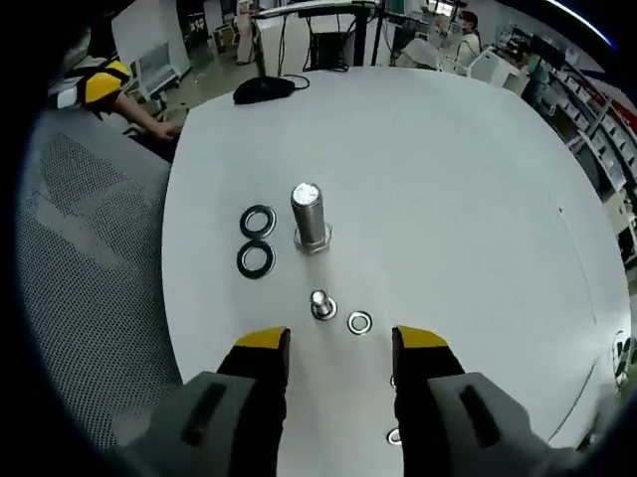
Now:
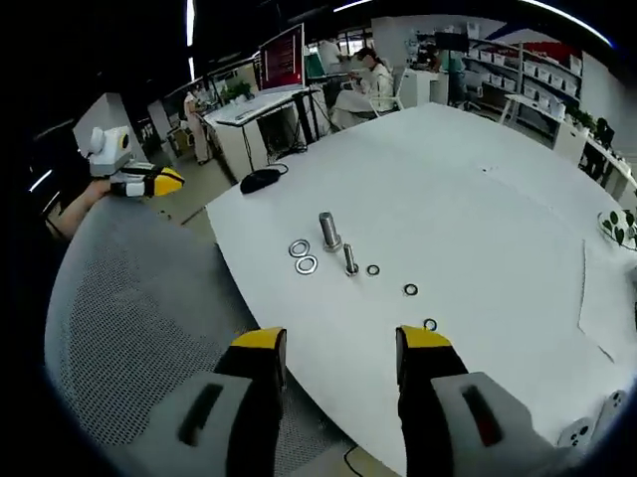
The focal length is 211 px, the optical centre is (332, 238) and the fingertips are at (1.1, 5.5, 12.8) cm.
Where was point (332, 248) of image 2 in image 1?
[308, 248]
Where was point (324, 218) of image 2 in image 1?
[306, 206]
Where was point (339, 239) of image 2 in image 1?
[328, 236]
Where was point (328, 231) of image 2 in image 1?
[308, 224]
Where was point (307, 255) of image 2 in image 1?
[264, 239]
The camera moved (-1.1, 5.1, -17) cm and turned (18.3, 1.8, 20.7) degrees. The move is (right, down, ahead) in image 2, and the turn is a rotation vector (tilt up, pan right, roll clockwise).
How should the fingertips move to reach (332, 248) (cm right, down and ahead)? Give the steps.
Same point in image 1: (308, 248)
Lens distortion: small
Corrected for the turn = (308, 248) rotated by (-18.3, -1.8, -20.7) degrees = (318, 328)
Disparity in y = 328 - 248 = 80 px
Pixels from centre = 328 - 238 = 90 px
Depth = (focal length · move down - pixels from centre · move ahead) / disparity = (211 · 5.1 - 90 · (-17)) / 80 = (1076.1 - (-1530)) / 80 = 2606.1 / 80 = 32.6 cm
Right of the camera ≈ 0.0 cm
Down from the camera ≈ 1.7 cm
From the fingertips = (right, down, depth) - fingertips = (0.0, 1.7, 32.6) - (1.1, 5.5, 12.8) = (-1.1, -3.8, 19.8) cm
Between the fingers? no
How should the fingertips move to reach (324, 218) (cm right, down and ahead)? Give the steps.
Same point in image 1: (306, 206)
Lens distortion: small
Corrected for the turn = (306, 206) rotated by (-18.3, -1.8, -20.7) degrees = (301, 285)
Disparity in y = 285 - 218 = 67 px
Pixels from centre = 285 - 238 = 47 px
Depth = (focal length · move down - pixels from centre · move ahead) / disparity = (211 · 5.1 - 47 · (-17)) / 67 = (1076.1 - (-799)) / 67 = 1875.1 / 67 = 28.0 cm
Right of the camera = (x - centre x) · depth / focal length = (324 - 332) · 28.0 / 211 = -1.1 cm
Down from the camera = (y - centre y) · depth / focal length = (218 - 238) · 28.0 / 211 = -2.7 cm
From the fingertips = (right, down, depth) - fingertips = (-1.1, -2.7, 28.0) - (1.1, 5.5, 12.8) = (-2.2, -8.2, 15.2) cm
Between the fingers? no
